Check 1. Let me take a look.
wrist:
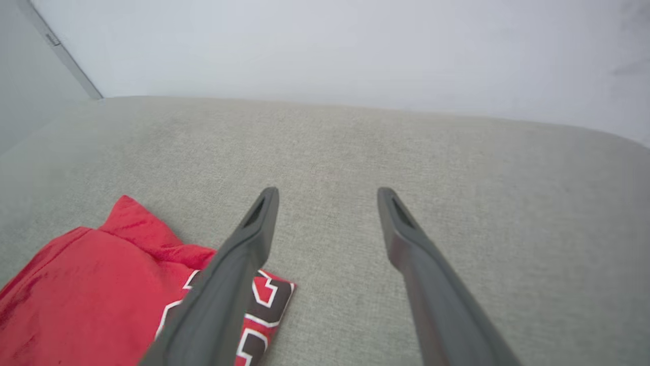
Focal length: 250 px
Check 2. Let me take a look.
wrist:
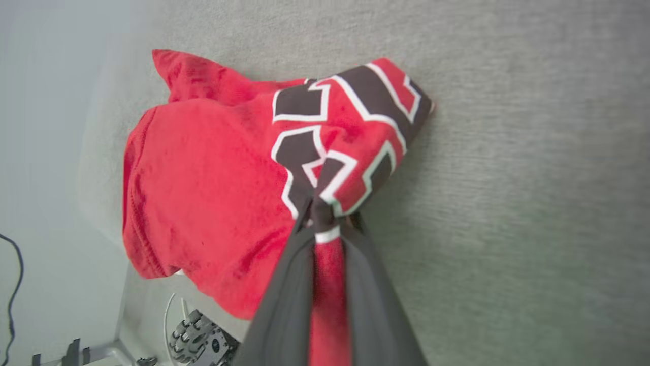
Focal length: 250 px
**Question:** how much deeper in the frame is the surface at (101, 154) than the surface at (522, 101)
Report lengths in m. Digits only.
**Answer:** 0.271

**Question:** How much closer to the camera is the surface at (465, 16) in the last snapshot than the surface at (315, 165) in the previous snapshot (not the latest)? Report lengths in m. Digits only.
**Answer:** 0.187

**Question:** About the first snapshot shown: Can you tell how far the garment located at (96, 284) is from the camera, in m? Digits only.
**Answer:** 0.187

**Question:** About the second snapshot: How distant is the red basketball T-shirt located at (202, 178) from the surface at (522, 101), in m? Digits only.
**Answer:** 0.164

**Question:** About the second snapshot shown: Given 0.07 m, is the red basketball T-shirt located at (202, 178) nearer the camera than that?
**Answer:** no

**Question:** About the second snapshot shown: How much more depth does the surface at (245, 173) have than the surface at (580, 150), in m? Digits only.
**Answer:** 0.044

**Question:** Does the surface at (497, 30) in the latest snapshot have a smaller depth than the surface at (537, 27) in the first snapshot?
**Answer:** yes

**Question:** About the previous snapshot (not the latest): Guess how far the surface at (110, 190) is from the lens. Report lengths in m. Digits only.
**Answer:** 0.308

